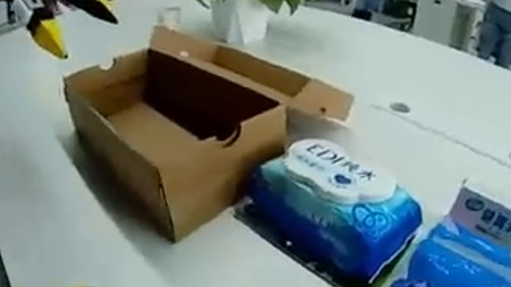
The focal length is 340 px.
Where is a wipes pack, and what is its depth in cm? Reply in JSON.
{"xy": [335, 210], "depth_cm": 26.1}
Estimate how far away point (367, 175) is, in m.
0.287
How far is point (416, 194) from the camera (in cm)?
37.2
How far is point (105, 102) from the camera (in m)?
0.460
